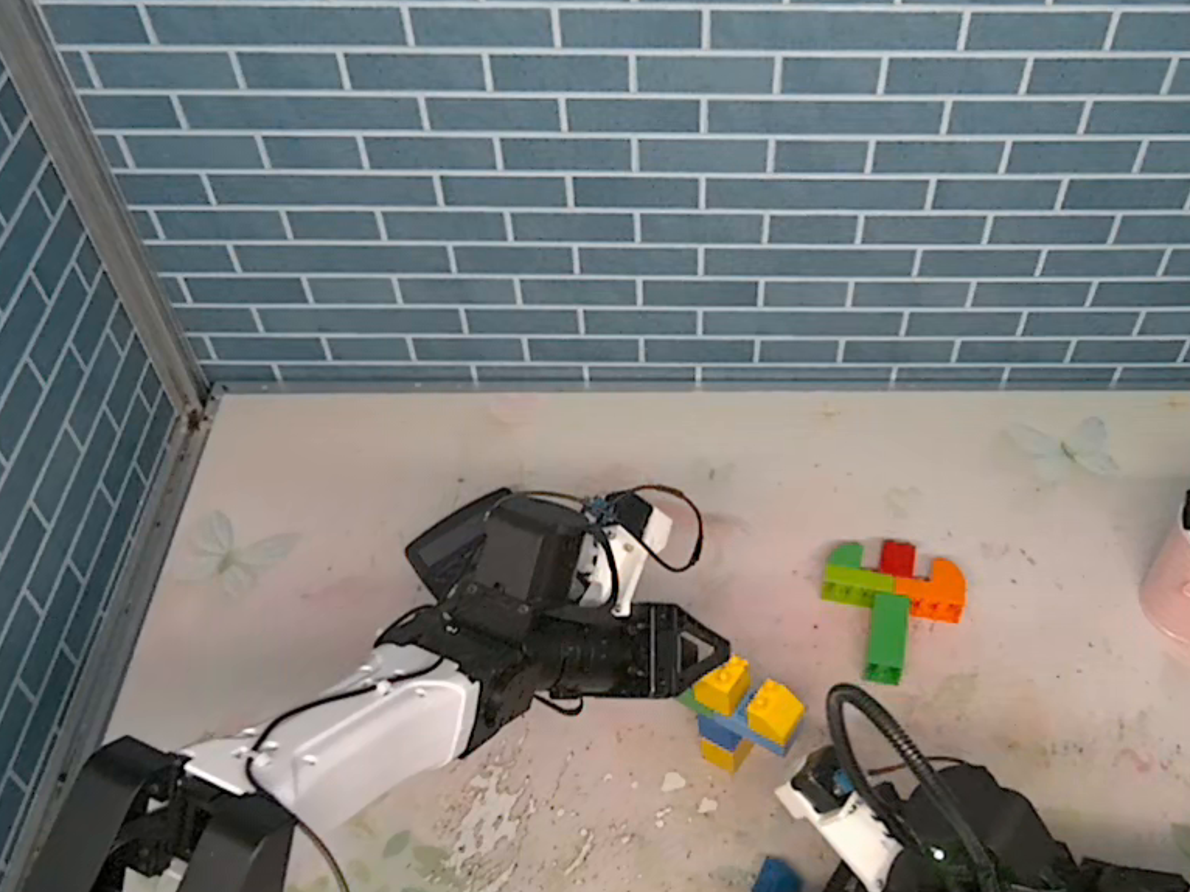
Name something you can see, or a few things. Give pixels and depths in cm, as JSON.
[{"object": "lime long lego brick", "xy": [850, 586], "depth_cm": 105.9}, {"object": "orange long lego brick", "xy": [942, 597], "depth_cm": 104.3}]
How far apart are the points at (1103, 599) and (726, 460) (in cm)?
39.0
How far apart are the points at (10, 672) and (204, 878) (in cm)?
61.6
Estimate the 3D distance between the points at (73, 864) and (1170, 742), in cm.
83.4
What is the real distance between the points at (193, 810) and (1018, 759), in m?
0.68
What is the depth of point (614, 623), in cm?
79.5
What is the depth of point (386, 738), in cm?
57.6
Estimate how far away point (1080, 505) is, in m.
1.17
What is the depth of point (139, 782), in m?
0.47
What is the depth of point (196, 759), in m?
0.50
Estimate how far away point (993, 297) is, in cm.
118.2
